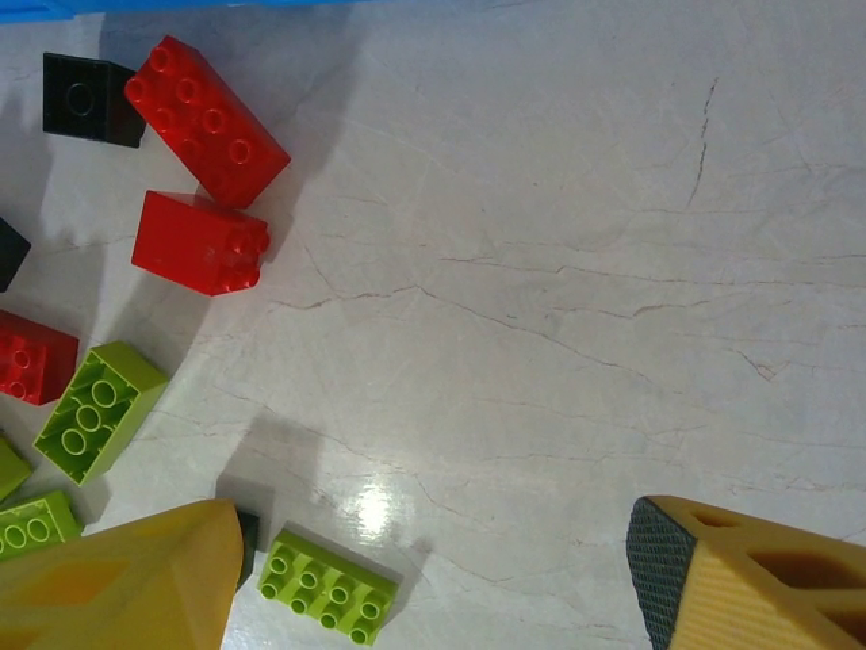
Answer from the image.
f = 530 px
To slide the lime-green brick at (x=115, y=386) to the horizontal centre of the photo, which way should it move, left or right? Right
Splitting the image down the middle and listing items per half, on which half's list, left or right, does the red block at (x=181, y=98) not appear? Right
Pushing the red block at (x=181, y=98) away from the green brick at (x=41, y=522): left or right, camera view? Right
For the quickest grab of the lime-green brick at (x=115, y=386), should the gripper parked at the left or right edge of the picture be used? Left
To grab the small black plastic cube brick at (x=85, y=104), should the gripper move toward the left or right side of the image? Left
